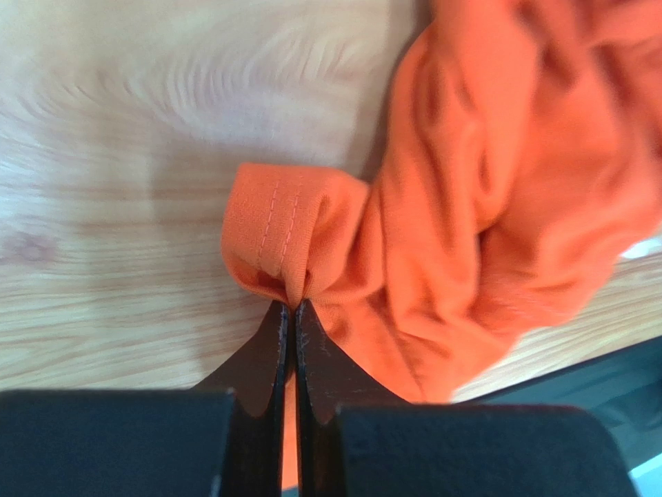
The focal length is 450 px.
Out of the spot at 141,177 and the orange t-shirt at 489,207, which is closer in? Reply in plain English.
Looking at the spot at 141,177 and the orange t-shirt at 489,207, what sits nearer the lens is the spot at 141,177.
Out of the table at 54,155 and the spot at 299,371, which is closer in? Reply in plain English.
Looking at the table at 54,155 and the spot at 299,371, what sits nearer the lens is the spot at 299,371.
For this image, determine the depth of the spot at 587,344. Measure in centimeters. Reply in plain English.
From the lens, the spot at 587,344 is about 30.7 cm away.
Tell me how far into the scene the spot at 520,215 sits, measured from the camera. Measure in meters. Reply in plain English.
The spot at 520,215 is at a depth of 0.185 m.
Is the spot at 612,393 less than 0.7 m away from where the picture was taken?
Yes
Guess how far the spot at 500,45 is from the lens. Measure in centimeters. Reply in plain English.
The spot at 500,45 lies at roughly 16.6 cm from the camera.
